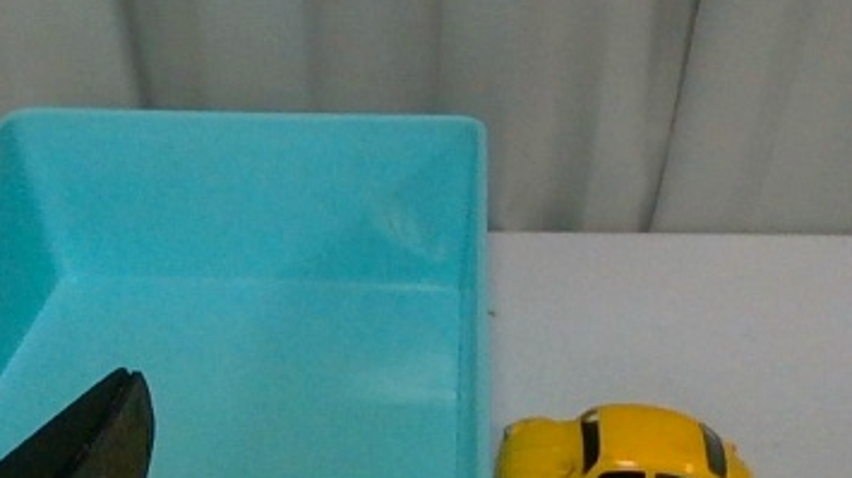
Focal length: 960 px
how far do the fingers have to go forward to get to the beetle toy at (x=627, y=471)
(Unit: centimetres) 19.2cm
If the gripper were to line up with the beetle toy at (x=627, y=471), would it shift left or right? Right
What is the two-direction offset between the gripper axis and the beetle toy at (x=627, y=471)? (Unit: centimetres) Right by 6.7cm and down by 22.2cm
